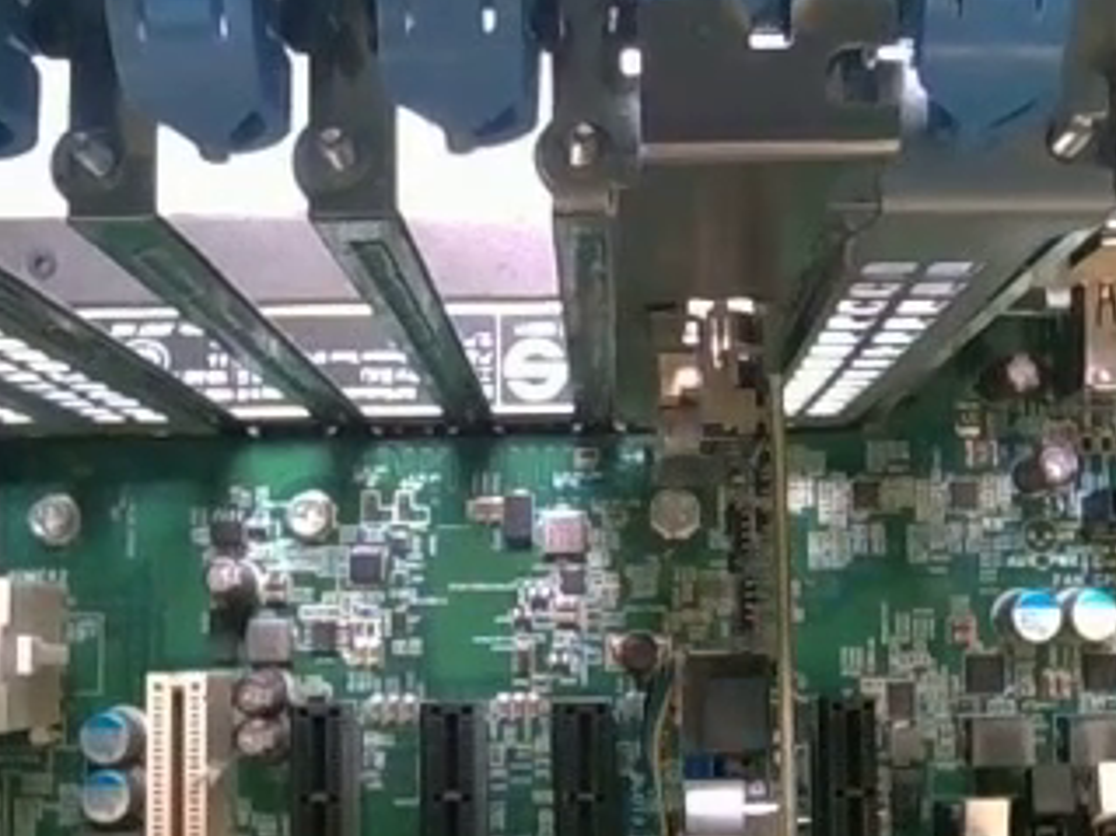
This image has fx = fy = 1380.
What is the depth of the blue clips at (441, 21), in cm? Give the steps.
Physical span ≈ 1.1 cm
Edges: (379, 28), (525, 14)
Span in the image = √((525 - 379)² + (28 - 14)²) = 147 px
Distance from the camera = focal length × physical span / span in the image = 1380 × 1.1 / 147 = 10.3 cm
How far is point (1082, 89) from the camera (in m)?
0.114
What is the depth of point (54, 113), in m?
0.114
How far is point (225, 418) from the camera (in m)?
0.213
